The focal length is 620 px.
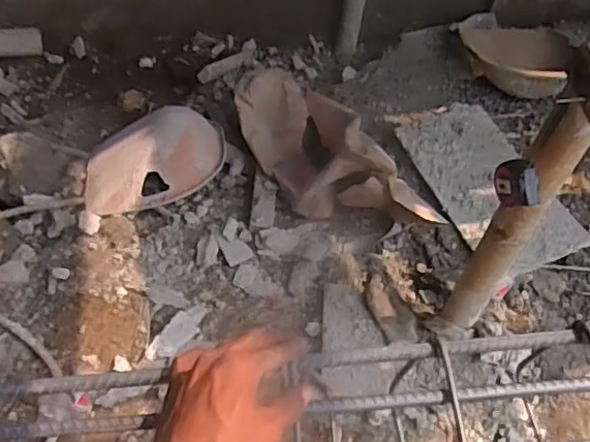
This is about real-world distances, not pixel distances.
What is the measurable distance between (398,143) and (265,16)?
2.596ft

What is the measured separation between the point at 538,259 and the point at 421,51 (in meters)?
0.976

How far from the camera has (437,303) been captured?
152.3 centimetres

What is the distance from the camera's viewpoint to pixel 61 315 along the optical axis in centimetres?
152.1

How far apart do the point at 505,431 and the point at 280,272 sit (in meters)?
0.672

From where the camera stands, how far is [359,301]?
1516 millimetres

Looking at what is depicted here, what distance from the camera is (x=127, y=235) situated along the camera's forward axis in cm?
167.0

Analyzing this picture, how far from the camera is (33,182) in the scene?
1.804 m

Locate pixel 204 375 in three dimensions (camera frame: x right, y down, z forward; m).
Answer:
(-0.067, 0.114, 0.461)

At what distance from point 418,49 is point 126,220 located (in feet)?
3.957

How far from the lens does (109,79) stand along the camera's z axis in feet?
7.568

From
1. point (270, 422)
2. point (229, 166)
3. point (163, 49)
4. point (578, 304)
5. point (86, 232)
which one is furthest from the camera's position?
point (163, 49)

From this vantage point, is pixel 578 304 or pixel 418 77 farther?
pixel 418 77

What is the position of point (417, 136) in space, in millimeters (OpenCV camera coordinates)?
(378, -259, 1875)

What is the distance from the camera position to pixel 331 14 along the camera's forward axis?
234.0 centimetres

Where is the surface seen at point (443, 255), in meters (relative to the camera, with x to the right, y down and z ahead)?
(0.399, 0.093, 1.634)

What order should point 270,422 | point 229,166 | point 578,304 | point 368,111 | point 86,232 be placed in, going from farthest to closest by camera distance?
1. point 368,111
2. point 229,166
3. point 86,232
4. point 578,304
5. point 270,422

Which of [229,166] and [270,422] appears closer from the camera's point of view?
[270,422]

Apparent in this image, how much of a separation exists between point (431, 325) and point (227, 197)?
703 millimetres

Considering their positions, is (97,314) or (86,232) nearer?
(97,314)

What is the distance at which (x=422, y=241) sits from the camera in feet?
5.548

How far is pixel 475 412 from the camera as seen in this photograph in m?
1.389

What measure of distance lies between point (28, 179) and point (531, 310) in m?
1.418
